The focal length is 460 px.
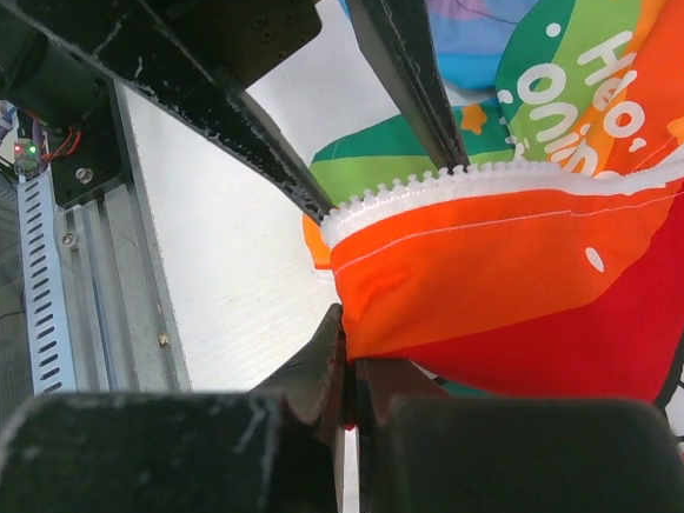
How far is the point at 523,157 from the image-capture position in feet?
0.870

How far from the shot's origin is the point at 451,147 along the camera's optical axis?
0.147 metres

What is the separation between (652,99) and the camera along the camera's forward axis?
238mm

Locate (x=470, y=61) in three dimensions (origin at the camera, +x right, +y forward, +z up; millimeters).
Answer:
(85, 302, 130)

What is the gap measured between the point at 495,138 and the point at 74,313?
33.3 cm

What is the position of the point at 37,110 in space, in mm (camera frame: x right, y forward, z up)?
(-251, 383, 121)

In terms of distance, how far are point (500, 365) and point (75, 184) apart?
1.305 ft

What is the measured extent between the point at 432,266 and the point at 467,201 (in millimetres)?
17

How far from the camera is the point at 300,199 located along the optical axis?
0.146m

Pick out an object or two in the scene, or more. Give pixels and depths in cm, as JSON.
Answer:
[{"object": "jacket", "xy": [543, 282], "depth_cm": 10.7}]

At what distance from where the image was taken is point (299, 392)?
79 millimetres

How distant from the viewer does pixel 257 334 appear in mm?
305

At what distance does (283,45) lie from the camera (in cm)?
16.8

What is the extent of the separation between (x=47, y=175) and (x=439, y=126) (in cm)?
40.2

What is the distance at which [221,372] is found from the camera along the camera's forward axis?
304 millimetres

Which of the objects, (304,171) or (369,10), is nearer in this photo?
(369,10)

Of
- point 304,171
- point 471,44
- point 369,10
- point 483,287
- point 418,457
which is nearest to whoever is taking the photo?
point 418,457

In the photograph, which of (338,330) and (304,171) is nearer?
(338,330)
